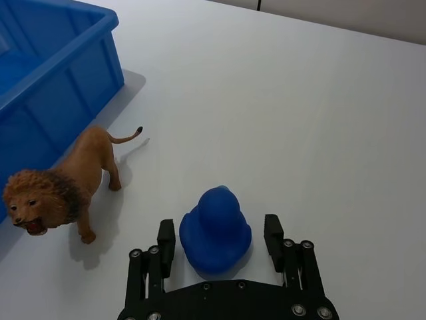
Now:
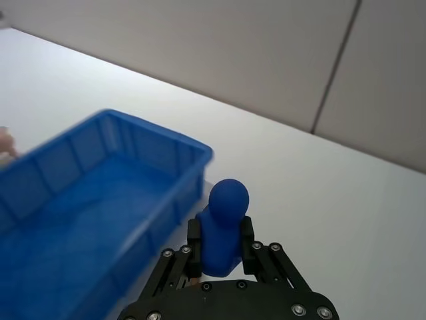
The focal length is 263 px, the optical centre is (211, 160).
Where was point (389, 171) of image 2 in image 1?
[344, 37]
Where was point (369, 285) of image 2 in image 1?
[319, 147]
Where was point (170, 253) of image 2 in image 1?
on the gripper
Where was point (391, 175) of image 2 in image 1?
[346, 41]
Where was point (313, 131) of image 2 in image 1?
[258, 8]
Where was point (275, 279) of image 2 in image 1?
on the gripper
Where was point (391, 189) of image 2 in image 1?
[346, 55]
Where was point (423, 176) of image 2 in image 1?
[381, 39]
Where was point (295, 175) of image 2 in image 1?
[237, 52]
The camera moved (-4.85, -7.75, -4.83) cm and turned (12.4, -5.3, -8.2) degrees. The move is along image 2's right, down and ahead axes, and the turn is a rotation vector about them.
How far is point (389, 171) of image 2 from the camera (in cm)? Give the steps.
In image 1: (344, 37)
Lens distortion: small
Without the rotation = (344, 37) rotated by (-12.4, 5.3, 8.2) degrees = (378, 117)
Shift in y = 117 - 171 = -54 px
Pixels from centre = 117 - 160 = -43 px
Depth = (focal length * move down - pixels from centre * move ahead) / shift = (263 * (-7.75) - (-43) * (-4.83)) / (-54) = (-2038.25 - 207.69) / (-54) = -2245.94 / (-54) = 41.6 cm
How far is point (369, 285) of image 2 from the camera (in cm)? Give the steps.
In image 1: (319, 147)
Lens distortion: small
Without the rotation = (319, 147) rotated by (-12.4, 5.3, 8.2) degrees = (348, 223)
Shift in y = 223 - 285 = -62 px
Pixels from centre = 223 - 160 = 63 px
Depth = (focal length * move down - pixels from centre * move ahead) / shift = (263 * (-7.75) - 63 * (-4.83)) / (-62) = (-2038.25 - (-304.29)) / (-62) = -1733.96 / (-62) = 28.0 cm
